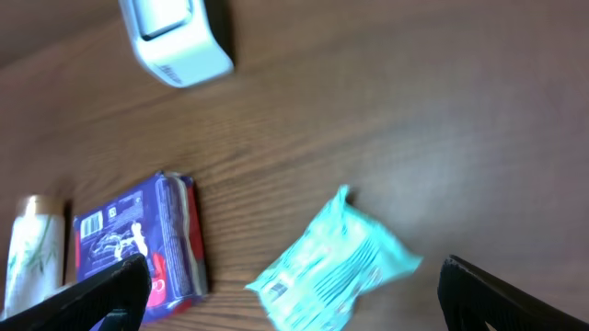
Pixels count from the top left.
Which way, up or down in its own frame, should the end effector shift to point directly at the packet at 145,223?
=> Down.
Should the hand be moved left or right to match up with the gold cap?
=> Left.
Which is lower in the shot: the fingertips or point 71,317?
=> Point 71,317.
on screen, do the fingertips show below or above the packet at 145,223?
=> Below.
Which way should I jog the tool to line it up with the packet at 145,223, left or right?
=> Left.
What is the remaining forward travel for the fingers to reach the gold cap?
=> Roughly 0.238 meters.
